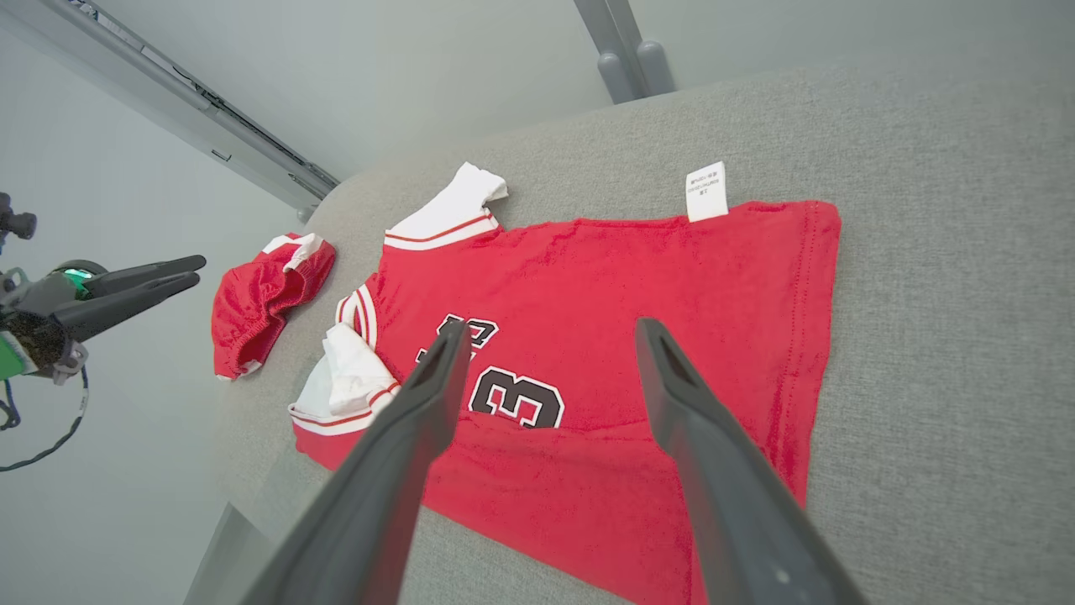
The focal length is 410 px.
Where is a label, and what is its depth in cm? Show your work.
Pixel: (707, 200)
Edges: (703, 168), (708, 218)
Size in pixels = √((708 − 703)² + (218 − 168)²) = 50 px
Real size ≈ 3.2 cm
Depth = focal length × real size / size in pixels = 410 × 3.2 / 50 = 26.2 cm
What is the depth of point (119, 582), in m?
0.864
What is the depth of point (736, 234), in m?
0.249
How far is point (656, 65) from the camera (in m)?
0.653
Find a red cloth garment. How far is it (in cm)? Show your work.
Pixel: (270, 284)
Edges: (214, 357), (308, 234)
Size in pixels = √((308 − 214)² + (357 − 234)²) = 155 px
Real size ≈ 21.1 cm
Depth = focal length × real size / size in pixels = 410 × 21.1 / 155 = 55.8 cm
